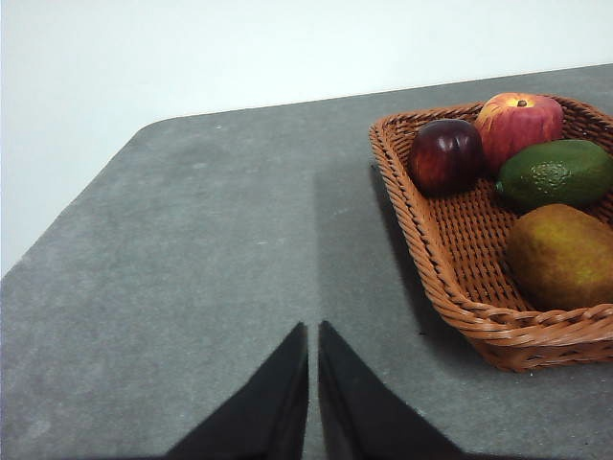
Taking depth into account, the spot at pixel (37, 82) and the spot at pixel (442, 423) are 29.5 in apart.
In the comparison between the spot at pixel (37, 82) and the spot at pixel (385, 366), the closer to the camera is the spot at pixel (385, 366).
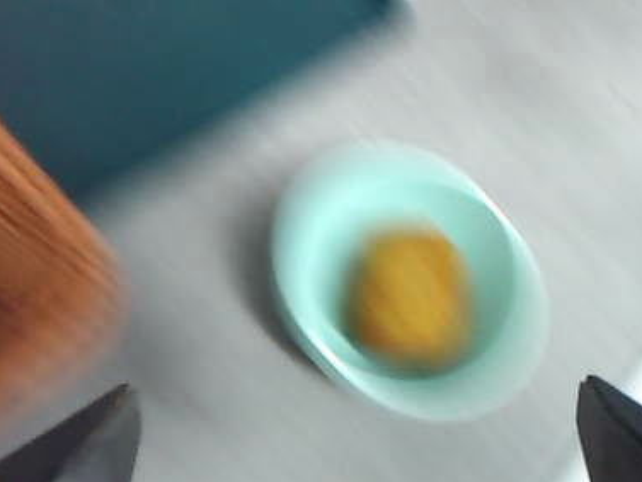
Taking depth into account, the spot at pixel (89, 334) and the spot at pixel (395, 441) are 6.2 in apart.
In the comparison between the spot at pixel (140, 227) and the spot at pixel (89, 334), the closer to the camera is the spot at pixel (89, 334).
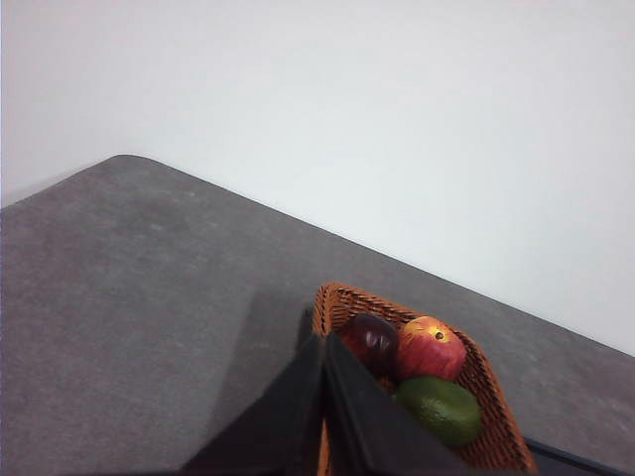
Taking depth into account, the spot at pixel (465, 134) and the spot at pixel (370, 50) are 7.8 in apart.
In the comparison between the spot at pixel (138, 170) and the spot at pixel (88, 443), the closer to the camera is the spot at pixel (88, 443).
